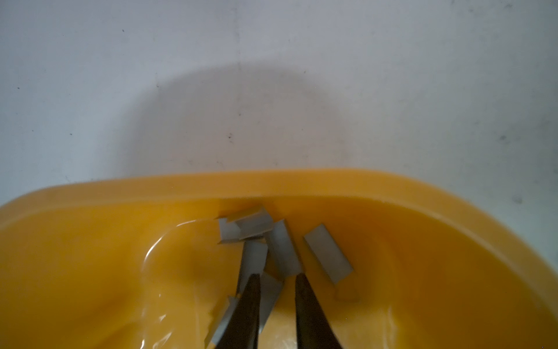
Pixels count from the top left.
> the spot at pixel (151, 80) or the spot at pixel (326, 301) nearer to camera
Out of the spot at pixel (151, 80) and the spot at pixel (326, 301), closest to the camera is the spot at pixel (326, 301).
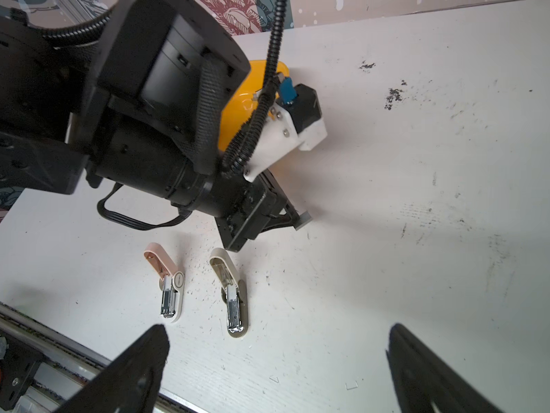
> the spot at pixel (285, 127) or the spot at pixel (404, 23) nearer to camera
Out of the spot at pixel (285, 127) and the spot at pixel (404, 23), closest to the camera is the spot at pixel (285, 127).
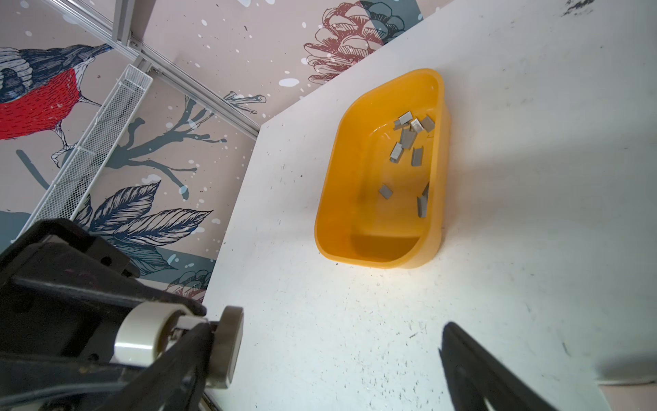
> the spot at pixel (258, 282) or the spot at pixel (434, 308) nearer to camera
Out of the spot at pixel (258, 282) and the spot at pixel (434, 308), closest to the camera is the spot at pixel (434, 308).
